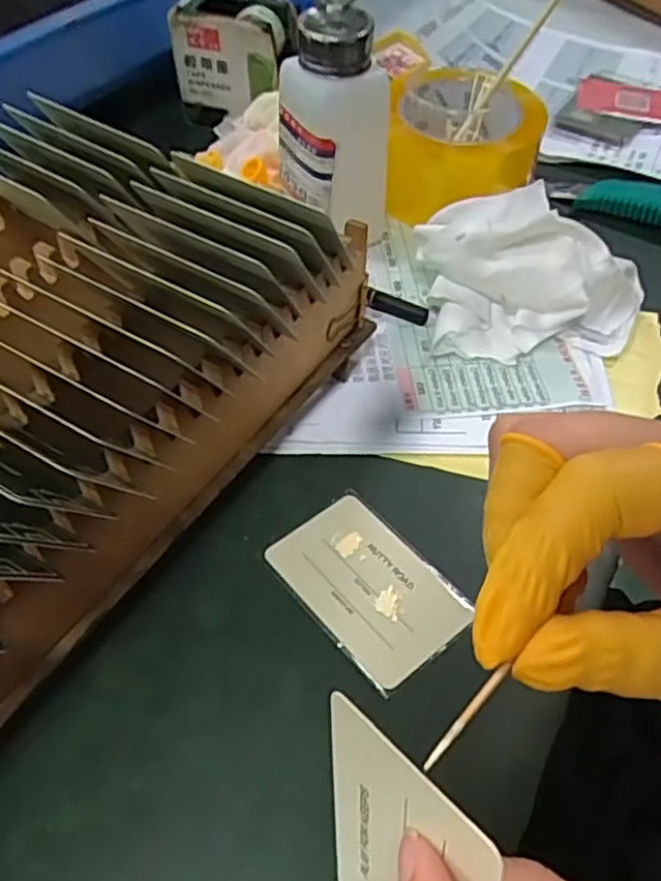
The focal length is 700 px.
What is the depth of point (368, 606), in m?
0.310
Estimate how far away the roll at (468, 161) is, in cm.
47.6
